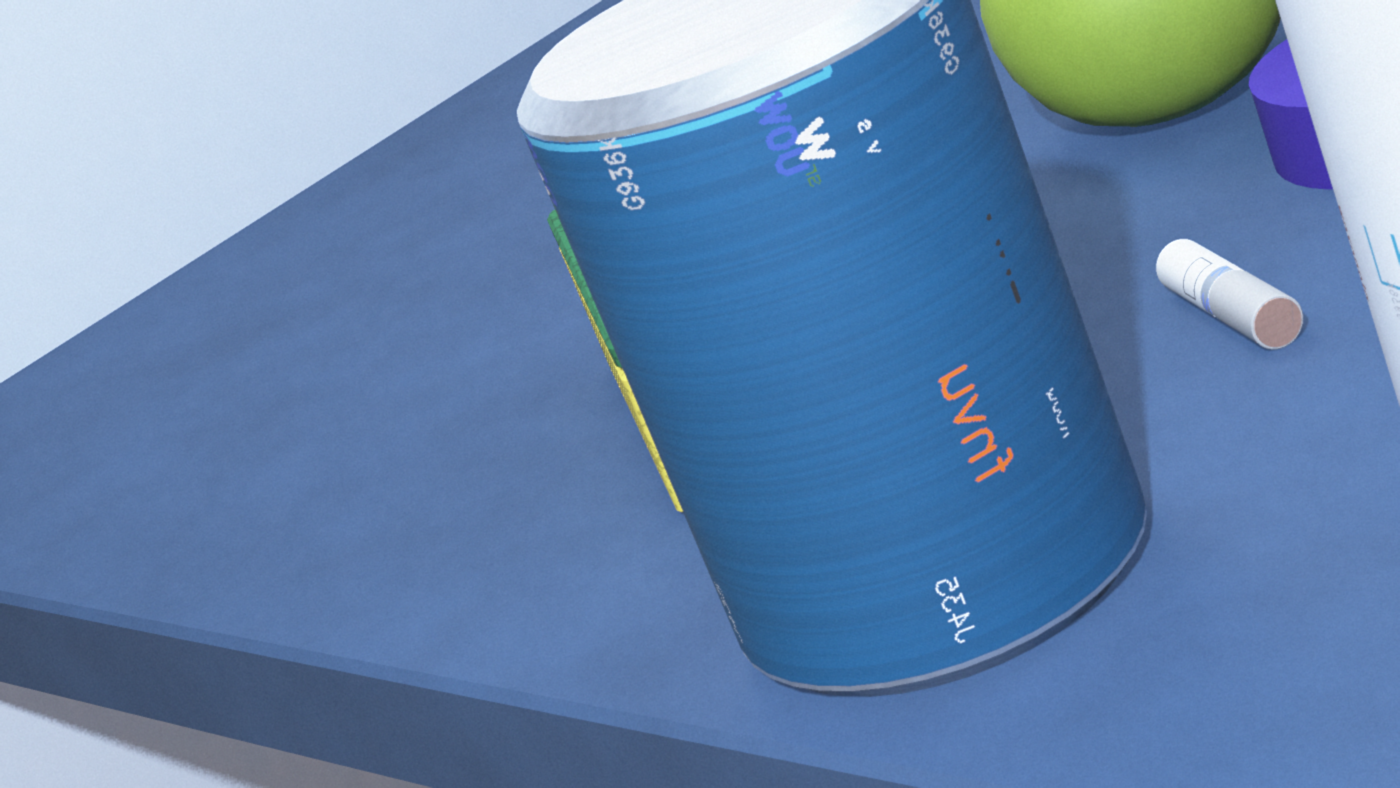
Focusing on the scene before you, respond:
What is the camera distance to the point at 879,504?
0.432m

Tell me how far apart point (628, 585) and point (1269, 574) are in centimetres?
13.4

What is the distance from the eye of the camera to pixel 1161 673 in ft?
1.404

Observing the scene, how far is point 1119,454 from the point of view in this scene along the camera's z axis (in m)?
0.458

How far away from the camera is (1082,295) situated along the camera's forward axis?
570mm

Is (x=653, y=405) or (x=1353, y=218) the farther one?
(x=653, y=405)

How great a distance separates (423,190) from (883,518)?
1.347 feet

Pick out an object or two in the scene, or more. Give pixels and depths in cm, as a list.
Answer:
- battery (1230, 294): 52.0 cm

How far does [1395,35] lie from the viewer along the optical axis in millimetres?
347

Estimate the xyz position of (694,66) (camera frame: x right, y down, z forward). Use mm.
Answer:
(-1, -49, 414)

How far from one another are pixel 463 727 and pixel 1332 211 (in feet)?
0.668

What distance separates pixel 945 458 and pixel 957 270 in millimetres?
30

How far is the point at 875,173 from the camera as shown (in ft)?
1.359

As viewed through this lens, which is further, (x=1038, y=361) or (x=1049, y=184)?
(x=1049, y=184)

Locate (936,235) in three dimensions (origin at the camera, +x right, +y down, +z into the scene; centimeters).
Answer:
(3.6, -2.4, 42.1)

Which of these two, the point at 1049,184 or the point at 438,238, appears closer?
the point at 1049,184

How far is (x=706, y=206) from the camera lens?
0.414 m

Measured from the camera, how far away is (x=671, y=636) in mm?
501
